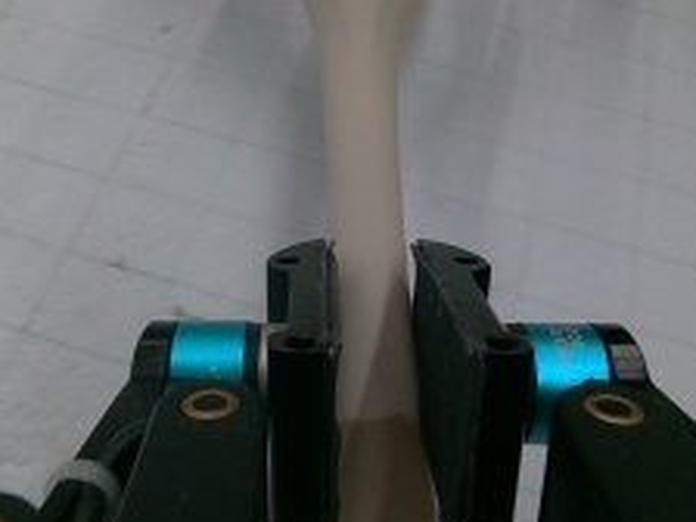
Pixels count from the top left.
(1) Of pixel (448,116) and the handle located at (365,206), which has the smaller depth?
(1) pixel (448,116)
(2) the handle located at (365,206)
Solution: (2)
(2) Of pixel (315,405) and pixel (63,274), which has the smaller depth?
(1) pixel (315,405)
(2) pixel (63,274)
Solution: (1)
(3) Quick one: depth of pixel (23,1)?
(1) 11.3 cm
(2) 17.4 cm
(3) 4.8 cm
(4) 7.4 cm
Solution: (2)
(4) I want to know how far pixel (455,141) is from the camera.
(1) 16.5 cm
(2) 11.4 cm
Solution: (1)
